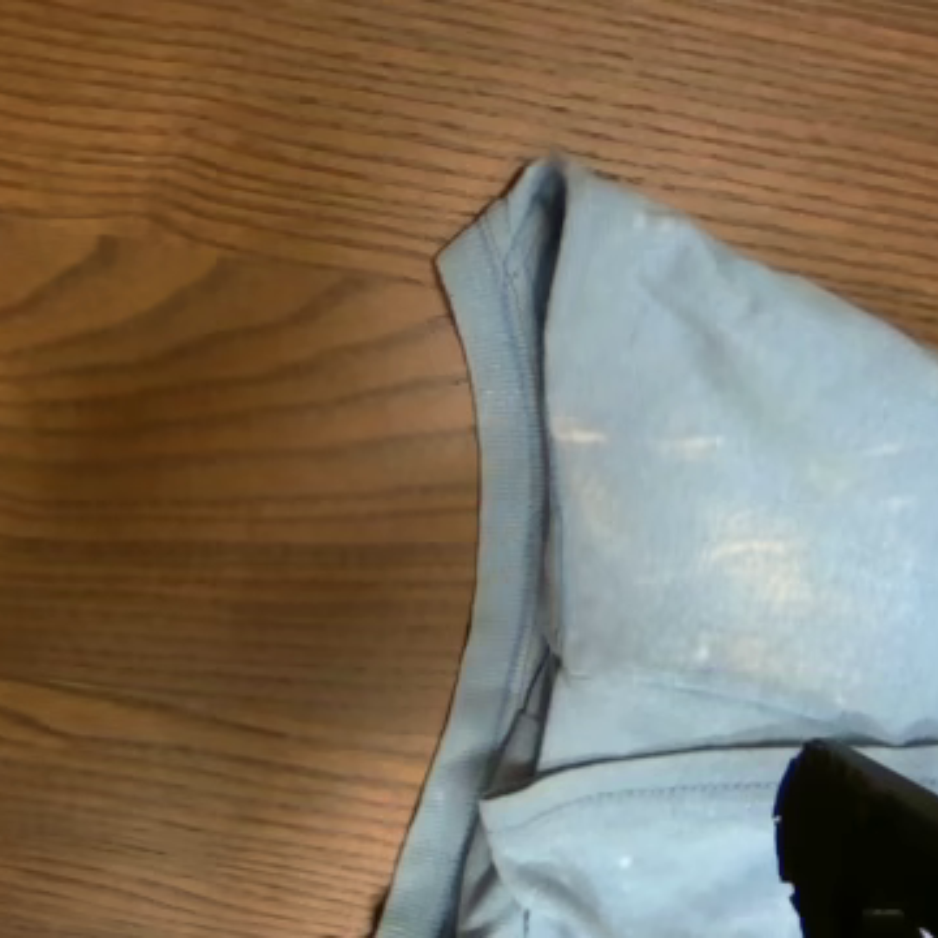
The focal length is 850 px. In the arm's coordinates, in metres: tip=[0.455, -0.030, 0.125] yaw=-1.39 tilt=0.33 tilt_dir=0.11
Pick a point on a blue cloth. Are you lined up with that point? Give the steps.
Blue cloth: pixel (837, 538)
Going straight down, the gripper lands at: (372, 535)
Offset right in the picture ≈ 0.118 m
Offset up in the picture ≈ 0.002 m
Picture right, in the arm's axes = (cos(yaw), sin(yaw)) = (cos(-1.39), sin(-1.39)) = (0.180, -0.984)
Picture up, in the arm's axes = (-sin(yaw), cos(yaw)) = (0.984, 0.180)
Move = offset right · picture right + offset up · picture up = 0.118 · (0.180, -0.984) + 0.002 · (0.984, 0.180) = (0.023, -0.116) m
New position = tip + move = (0.455, -0.030) + (0.023, -0.116) = (0.478, -0.146) m
Length of the move = √(0.023² + (-0.116)²) = 0.118 m
Lined up (within 0.02 m)? 0.118 ≥ 0.02, so no
